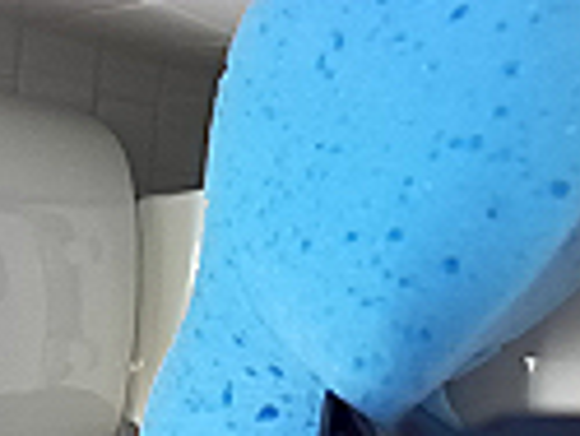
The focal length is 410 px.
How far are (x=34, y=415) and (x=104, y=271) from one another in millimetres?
125

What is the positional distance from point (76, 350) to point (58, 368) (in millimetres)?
19

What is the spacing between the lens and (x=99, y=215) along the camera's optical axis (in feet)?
1.10

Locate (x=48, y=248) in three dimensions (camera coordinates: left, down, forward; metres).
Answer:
(0.186, 0.023, 0.310)

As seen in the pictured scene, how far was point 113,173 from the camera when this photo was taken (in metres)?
0.35

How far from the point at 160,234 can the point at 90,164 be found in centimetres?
8.1

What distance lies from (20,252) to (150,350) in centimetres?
13.6

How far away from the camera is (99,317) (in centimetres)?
33.6

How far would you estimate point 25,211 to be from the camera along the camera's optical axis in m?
0.30

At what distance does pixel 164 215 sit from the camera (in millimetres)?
347

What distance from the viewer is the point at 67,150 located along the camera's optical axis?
12.96 inches

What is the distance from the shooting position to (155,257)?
1.162 feet

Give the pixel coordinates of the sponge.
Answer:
[406, 197]

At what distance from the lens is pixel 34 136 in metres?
0.32

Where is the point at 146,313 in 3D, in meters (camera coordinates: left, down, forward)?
(0.130, 0.086, 0.364)
